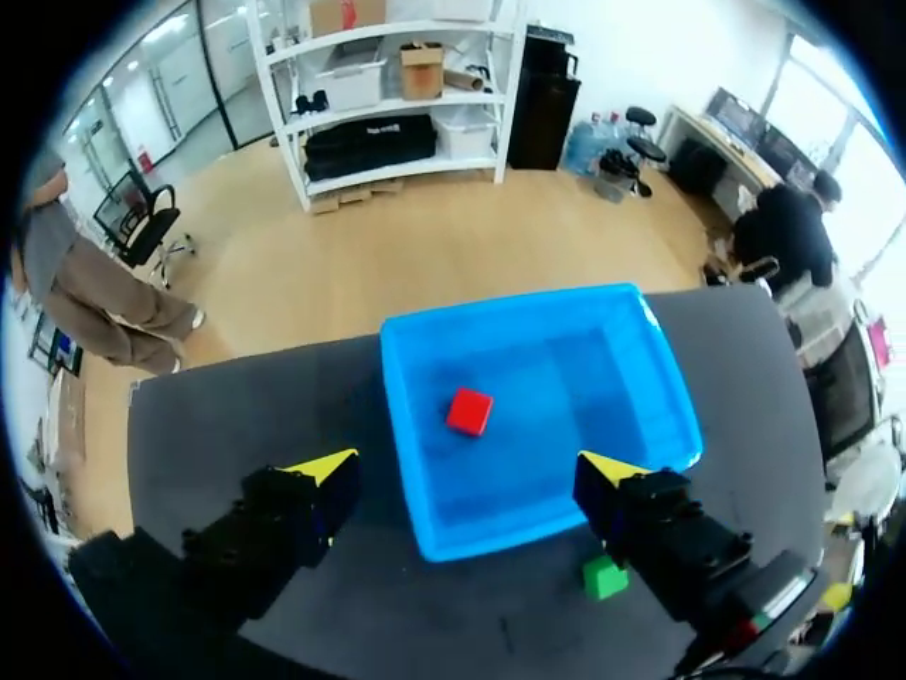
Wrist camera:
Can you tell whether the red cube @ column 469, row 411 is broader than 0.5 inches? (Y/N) Y
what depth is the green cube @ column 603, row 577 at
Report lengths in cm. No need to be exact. It's roughly 17 centimeters from the lens.
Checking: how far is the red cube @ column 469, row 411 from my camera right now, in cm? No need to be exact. That's 22 centimeters.
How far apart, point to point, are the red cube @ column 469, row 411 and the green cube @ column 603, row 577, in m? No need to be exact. Looks like 0.18 meters.
